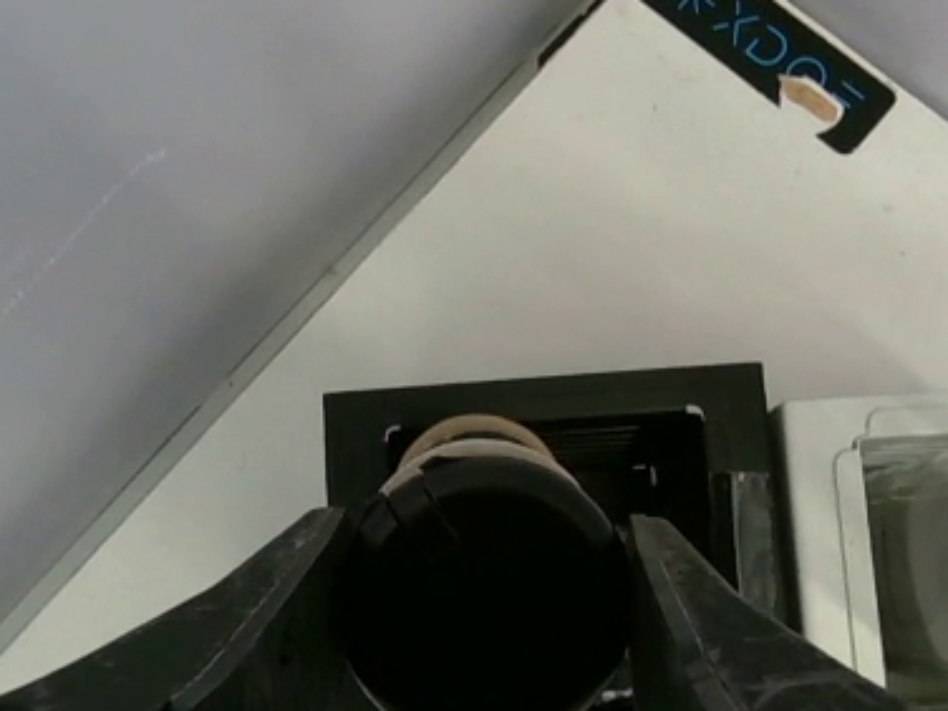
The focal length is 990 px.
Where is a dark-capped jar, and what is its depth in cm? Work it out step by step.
Position in the image: (487, 631)
Endpoints: (369, 502), (601, 688)
Size in the image = √((601 - 369)² + (688 - 502)²) = 297 px
True size ≈ 4.1 cm
Depth = focal length · true size / size in the image = 990 · 4.1 / 297 = 13.7 cm
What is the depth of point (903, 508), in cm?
22.2
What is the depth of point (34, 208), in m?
0.26
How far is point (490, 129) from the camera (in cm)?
38.8
